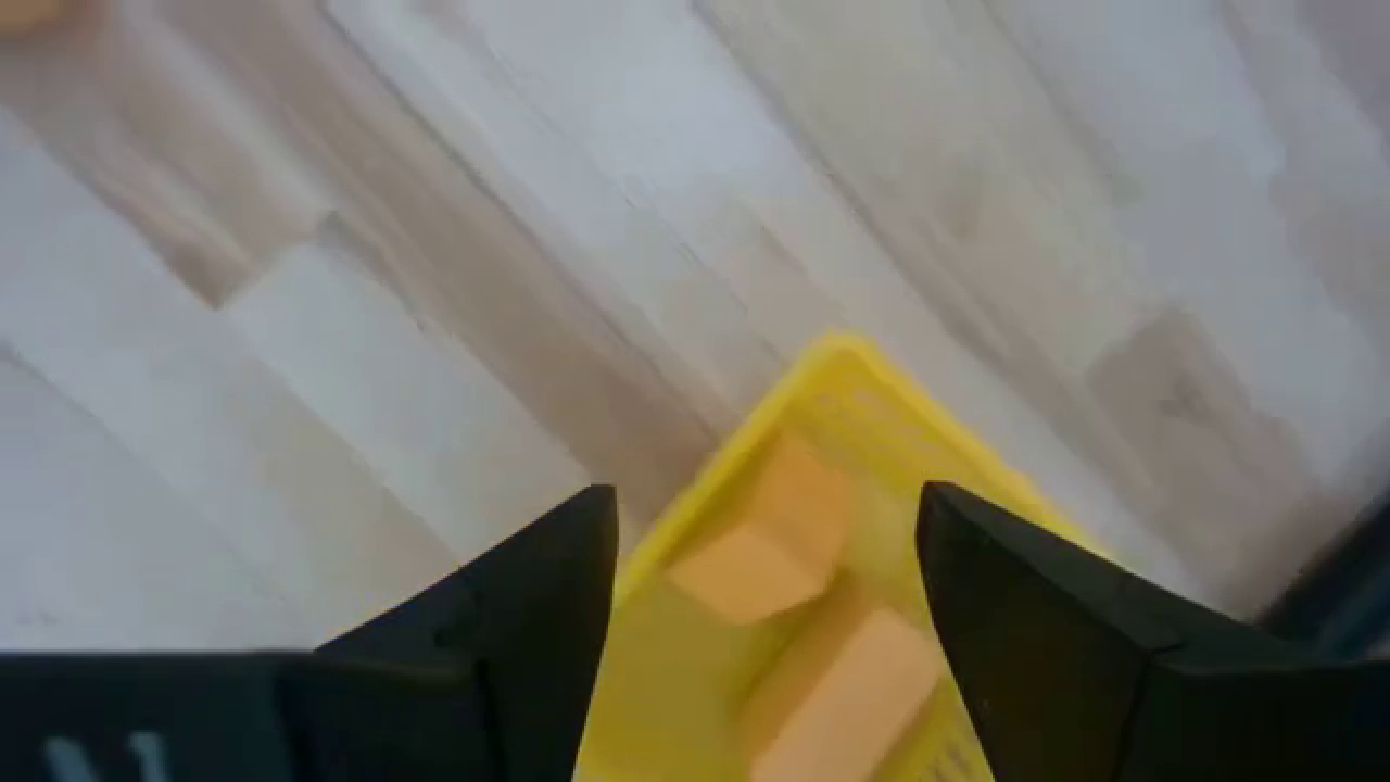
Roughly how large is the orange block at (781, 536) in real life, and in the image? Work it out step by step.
Real size ≈ 5.4 cm
Endpoints: (718, 613), (837, 469)
Apparent size = √((837 - 718)² + (613 - 469)²) = 187 px
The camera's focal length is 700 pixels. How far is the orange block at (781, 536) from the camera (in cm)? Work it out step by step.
Distance = focal length · real size / apparent size = 700 · 5.4 / 187 = 20.2 cm
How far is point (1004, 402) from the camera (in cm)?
22.0
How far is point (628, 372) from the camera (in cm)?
20.6
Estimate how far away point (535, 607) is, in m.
0.068
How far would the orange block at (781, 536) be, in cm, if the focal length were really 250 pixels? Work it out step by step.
Distance = focal length · real size / apparent size = 250 · 5.4 / 187 = 7.2 cm
